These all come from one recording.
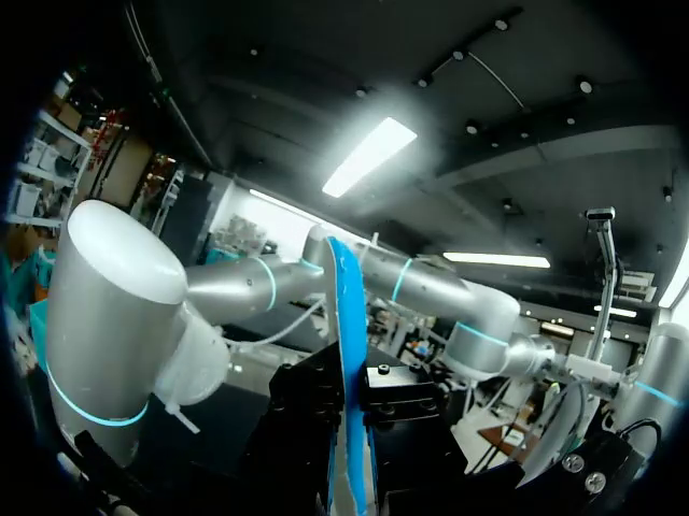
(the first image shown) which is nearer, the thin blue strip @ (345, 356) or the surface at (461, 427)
the thin blue strip @ (345, 356)
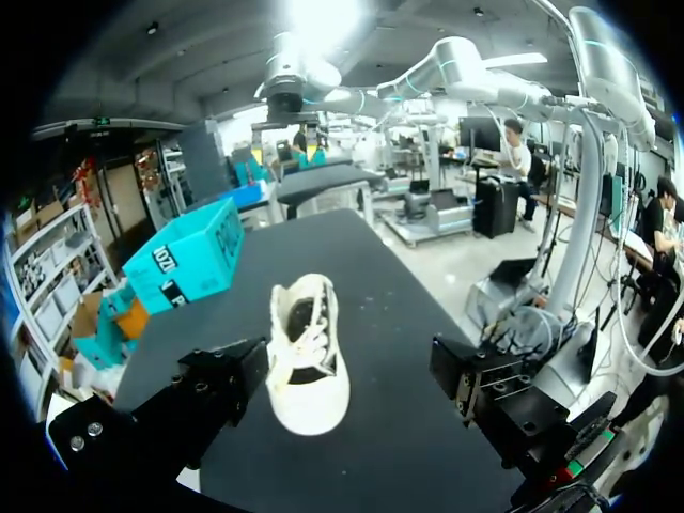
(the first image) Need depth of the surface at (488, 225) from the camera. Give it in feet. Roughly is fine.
roughly 11 ft
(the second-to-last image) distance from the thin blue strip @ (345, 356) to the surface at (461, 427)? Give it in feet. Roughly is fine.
roughly 10 ft
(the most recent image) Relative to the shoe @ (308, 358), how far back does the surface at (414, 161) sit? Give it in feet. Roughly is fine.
roughly 11 ft
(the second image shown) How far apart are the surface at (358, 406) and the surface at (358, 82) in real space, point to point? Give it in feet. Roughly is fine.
roughly 17 ft
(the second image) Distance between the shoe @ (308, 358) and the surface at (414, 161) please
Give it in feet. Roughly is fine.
roughly 14 ft
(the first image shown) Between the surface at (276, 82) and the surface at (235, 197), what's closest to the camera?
the surface at (276, 82)
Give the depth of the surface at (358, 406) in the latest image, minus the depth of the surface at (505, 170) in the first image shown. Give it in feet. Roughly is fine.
-5 ft
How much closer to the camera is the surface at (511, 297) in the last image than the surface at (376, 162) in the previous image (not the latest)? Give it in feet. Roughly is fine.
5 ft
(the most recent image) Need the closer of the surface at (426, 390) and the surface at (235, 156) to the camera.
the surface at (426, 390)
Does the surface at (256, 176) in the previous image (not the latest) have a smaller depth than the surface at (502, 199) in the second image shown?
nope
